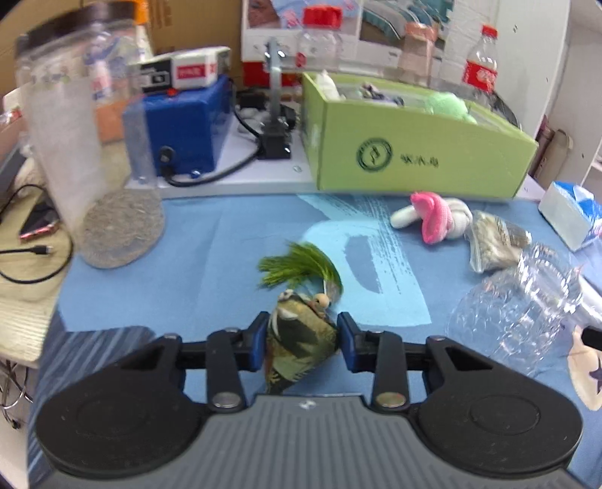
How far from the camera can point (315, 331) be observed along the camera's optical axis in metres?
0.118

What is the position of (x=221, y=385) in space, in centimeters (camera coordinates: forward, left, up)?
(6.6, 2.3, -3.6)

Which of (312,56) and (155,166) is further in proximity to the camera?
(312,56)

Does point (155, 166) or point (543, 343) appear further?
point (155, 166)

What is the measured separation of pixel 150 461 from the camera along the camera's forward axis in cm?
3.5

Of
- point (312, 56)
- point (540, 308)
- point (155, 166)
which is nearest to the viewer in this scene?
point (540, 308)

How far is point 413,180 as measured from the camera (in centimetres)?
26.8

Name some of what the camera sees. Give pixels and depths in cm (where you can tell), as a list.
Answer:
- green open box [414, 151]: 24.4 cm
- tall plastic jar [87, 151]: 12.8 cm
- green patterned cloth sachet [297, 350]: 11.8 cm
- clear glass jug [516, 312]
- green feathery tassel [301, 265]: 20.6 cm

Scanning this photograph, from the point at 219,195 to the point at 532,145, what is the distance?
1.213 ft

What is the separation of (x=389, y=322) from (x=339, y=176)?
13.9cm

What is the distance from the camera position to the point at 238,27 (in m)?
0.355

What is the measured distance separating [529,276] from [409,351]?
91 millimetres

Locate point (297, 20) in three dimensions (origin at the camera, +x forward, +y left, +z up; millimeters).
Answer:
(358, 23, 391)

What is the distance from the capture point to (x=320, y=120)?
0.738 ft

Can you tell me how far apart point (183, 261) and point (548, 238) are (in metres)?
0.436

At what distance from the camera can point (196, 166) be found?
0.267 metres

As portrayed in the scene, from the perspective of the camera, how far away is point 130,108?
0.144 m

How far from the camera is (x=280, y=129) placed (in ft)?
0.972
